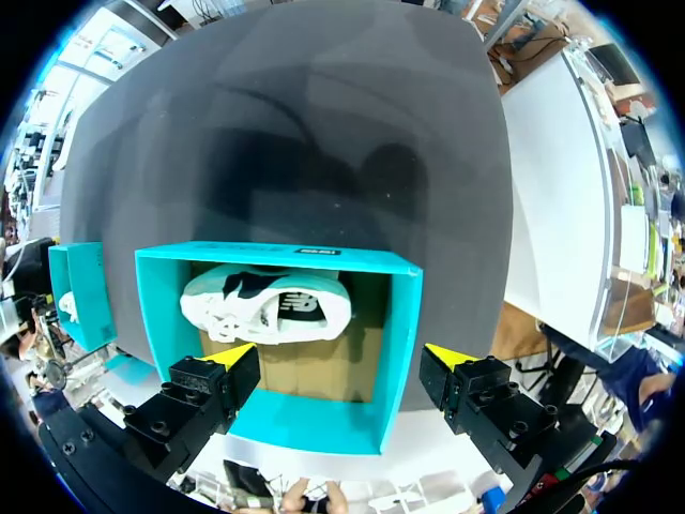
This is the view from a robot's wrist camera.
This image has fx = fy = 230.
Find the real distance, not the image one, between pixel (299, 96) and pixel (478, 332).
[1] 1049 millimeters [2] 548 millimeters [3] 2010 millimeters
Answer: 2
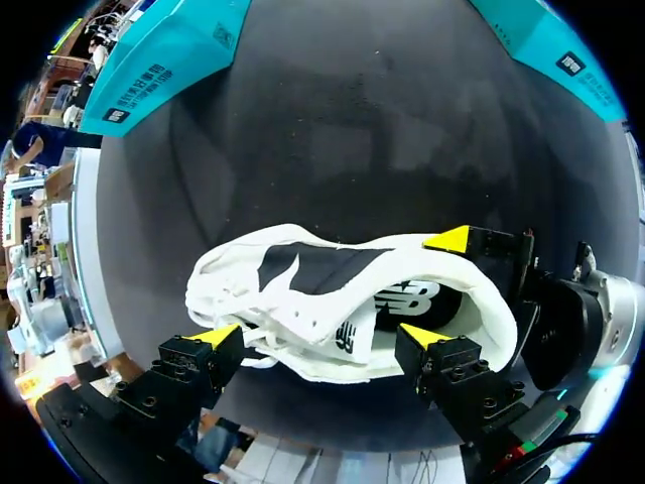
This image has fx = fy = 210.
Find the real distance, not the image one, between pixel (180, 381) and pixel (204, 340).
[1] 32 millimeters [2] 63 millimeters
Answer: 1
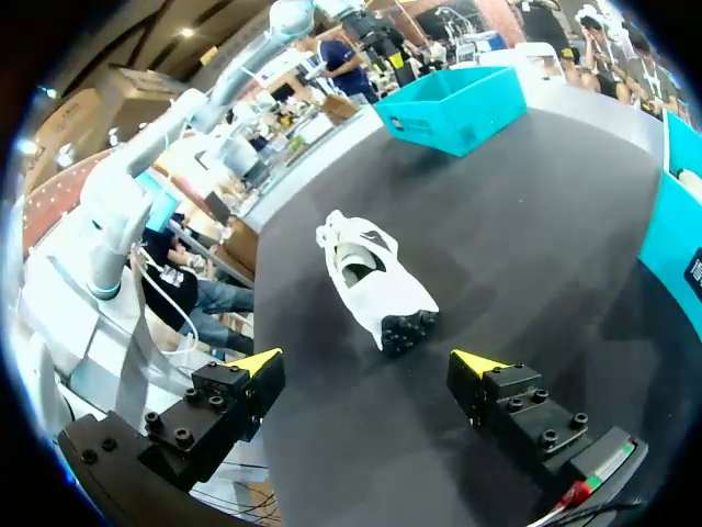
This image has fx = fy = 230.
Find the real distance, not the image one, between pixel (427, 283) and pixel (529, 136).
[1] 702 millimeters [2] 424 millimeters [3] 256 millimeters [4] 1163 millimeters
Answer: 2
